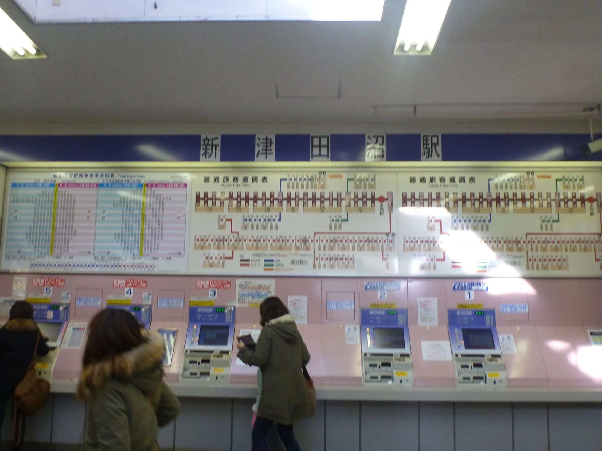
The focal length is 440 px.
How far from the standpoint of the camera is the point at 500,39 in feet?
8.60

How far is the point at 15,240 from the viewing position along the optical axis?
402 centimetres

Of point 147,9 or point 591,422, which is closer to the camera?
point 147,9

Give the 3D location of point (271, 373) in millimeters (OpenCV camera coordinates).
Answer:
(-194, 959, 2823)

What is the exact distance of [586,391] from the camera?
335cm

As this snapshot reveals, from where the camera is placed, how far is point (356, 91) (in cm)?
332

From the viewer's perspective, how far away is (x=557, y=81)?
3162mm

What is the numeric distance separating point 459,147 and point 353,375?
214 cm

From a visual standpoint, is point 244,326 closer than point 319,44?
No

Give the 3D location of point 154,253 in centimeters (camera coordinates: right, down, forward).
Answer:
(-132, 25, 392)

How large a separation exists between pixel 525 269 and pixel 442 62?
6.53 ft

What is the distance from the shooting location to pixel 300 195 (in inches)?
156

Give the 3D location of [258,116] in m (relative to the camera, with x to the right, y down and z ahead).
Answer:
(-0.37, -0.95, 3.83)

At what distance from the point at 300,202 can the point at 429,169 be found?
3.97 ft

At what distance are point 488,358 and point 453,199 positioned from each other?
138 cm

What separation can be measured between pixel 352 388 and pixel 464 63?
2504 millimetres

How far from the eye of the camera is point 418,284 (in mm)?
3804

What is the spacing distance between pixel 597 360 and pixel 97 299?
4.29 metres

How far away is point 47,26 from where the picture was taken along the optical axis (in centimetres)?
253

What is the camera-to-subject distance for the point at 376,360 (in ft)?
11.6
